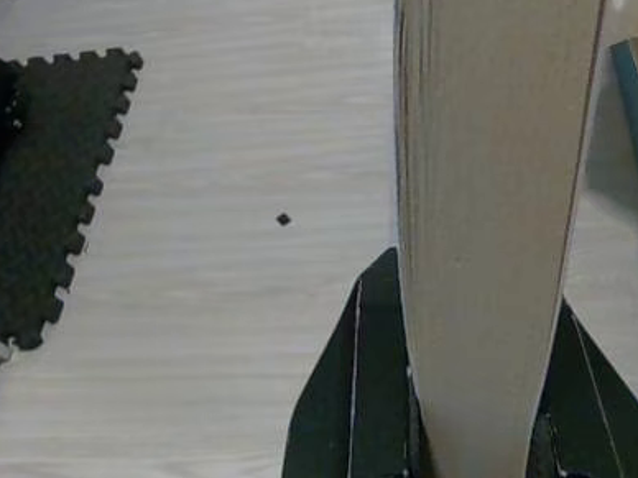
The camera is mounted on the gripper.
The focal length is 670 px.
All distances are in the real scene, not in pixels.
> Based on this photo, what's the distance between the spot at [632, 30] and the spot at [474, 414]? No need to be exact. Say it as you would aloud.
fifty-nine centimetres
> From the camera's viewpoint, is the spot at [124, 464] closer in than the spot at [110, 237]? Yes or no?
yes
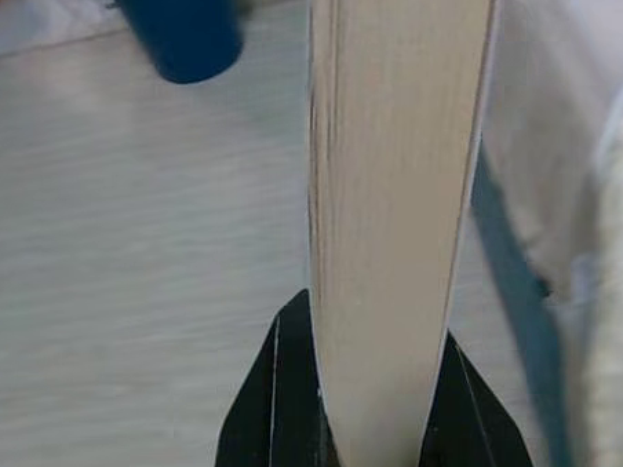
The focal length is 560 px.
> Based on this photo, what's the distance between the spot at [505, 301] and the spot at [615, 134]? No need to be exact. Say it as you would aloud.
forty-seven centimetres
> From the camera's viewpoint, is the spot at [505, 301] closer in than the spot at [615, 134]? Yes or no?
no
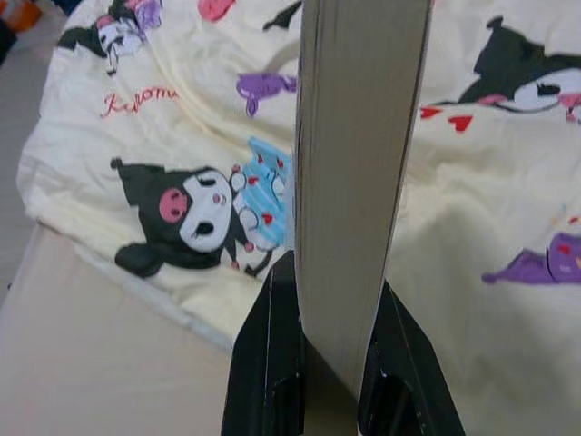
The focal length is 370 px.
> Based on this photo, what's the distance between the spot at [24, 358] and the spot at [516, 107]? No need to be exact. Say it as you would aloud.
sixty-four centimetres
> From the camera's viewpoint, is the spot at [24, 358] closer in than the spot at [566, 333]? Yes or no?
no
